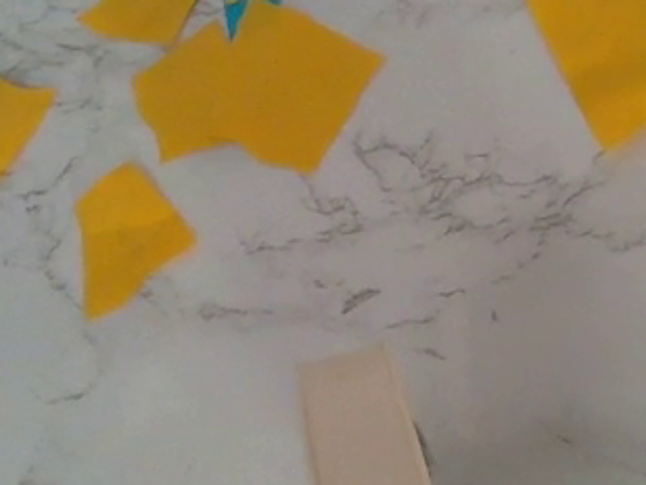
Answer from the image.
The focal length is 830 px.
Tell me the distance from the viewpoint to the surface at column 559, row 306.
26 cm

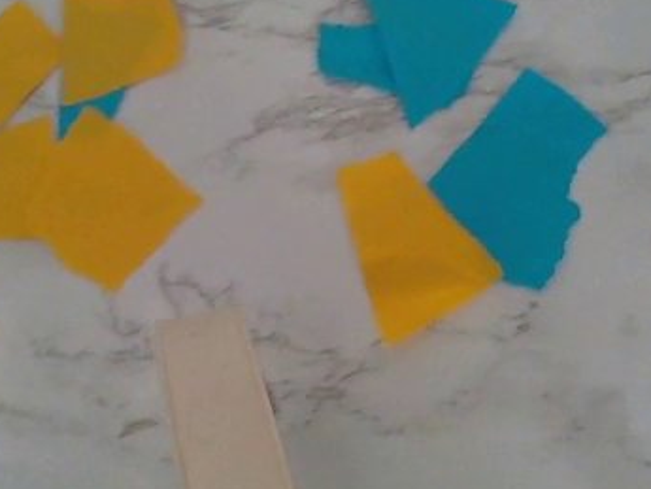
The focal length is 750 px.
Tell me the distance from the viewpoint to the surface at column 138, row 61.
33 cm

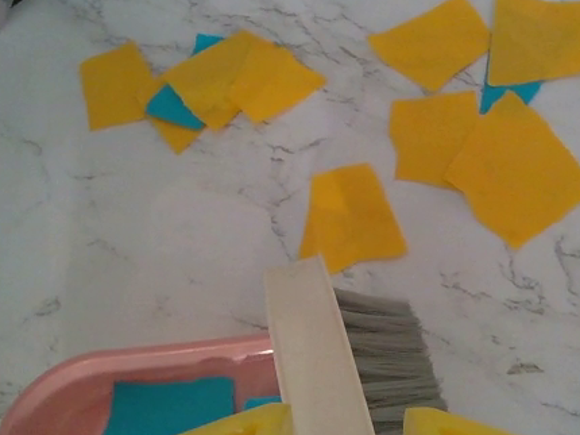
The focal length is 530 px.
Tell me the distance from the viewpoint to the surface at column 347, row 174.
27 cm

